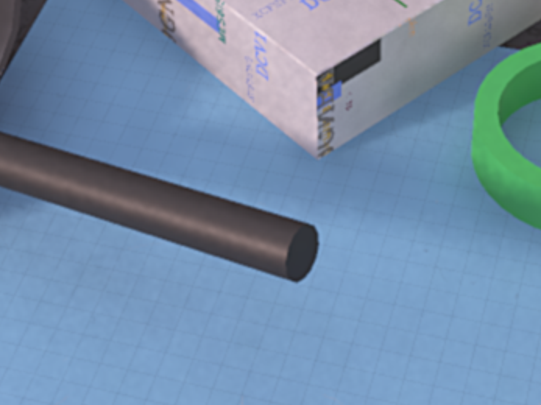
The distance between the camera and the spot at 524,278 comes out to 0.63 m.
The range from the camera to the spot at 64,243 is 0.65 m.
The actual distance between the spot at 524,278 and the spot at 512,139 is close to 0.08 m.
The real-world distance between the spot at 200,16 and the spot at 64,243 is approximately 0.12 m.
Seen from the camera, the spot at 133,223 lies at a depth of 0.59 m.
The camera sees the spot at 507,97 at a depth of 0.68 m.
The spot at 512,139 lies at roughly 0.69 m from the camera.
